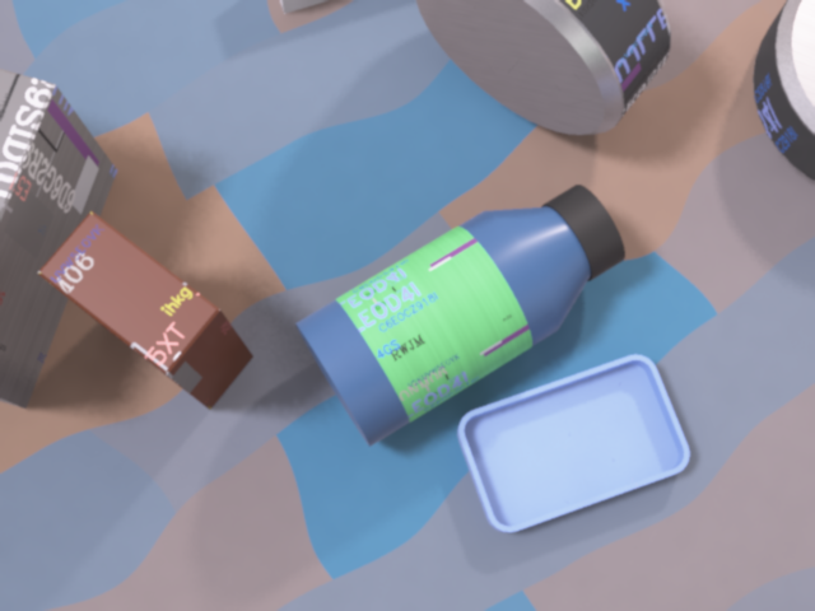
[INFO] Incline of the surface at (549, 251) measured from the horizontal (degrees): 28
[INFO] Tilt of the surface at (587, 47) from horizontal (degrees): 54
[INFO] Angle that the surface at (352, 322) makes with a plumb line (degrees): 64
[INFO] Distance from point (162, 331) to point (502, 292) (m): 0.104
